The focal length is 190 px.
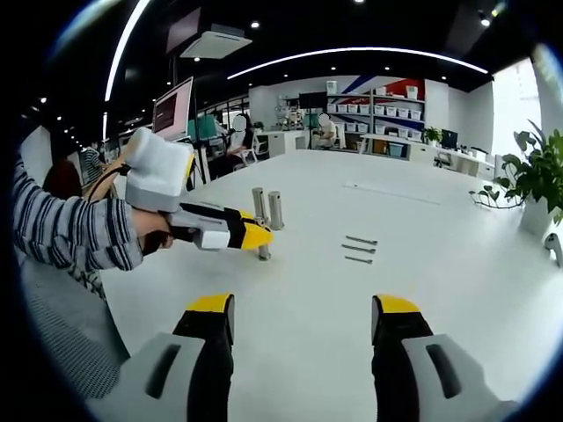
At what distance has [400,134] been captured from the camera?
412.9 centimetres

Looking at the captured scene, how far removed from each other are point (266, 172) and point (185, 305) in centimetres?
55.8

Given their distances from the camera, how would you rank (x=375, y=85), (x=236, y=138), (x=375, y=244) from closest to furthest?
(x=375, y=244), (x=236, y=138), (x=375, y=85)

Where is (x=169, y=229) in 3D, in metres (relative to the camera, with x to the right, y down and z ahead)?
(-0.121, 0.014, 0.153)

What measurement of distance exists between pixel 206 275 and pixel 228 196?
290 mm

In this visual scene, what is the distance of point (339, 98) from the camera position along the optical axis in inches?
186.86

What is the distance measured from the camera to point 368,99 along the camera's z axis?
429.5 cm

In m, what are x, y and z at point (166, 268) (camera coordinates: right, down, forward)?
(-0.193, 0.082, 0.229)

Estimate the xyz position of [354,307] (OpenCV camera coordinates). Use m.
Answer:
(0.066, 0.099, 0.175)

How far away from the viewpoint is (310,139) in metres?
3.84

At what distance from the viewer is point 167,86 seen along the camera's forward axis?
10.220 ft

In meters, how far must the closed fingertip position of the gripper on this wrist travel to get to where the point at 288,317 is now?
0.06

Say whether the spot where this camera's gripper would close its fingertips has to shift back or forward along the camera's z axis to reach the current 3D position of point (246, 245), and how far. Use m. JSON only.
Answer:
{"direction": "forward", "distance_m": 0.077}

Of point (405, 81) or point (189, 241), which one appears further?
point (405, 81)

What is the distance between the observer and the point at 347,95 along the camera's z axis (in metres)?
4.56

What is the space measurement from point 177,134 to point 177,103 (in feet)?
0.47

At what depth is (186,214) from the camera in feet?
0.55

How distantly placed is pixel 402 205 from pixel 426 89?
18.668 feet

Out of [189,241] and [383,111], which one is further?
[383,111]

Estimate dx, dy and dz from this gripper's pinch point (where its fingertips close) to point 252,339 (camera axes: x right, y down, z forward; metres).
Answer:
(-0.043, 0.058, 0.020)

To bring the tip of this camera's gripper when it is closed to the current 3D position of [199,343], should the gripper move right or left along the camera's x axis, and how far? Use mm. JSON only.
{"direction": "left", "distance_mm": 42}

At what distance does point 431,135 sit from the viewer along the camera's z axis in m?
2.32

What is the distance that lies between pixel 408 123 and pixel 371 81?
1.76 metres

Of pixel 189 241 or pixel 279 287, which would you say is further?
pixel 279 287

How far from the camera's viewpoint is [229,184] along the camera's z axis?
56.9 cm

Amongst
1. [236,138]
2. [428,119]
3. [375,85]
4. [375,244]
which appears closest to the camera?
[375,244]

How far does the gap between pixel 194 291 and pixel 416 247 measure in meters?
0.33
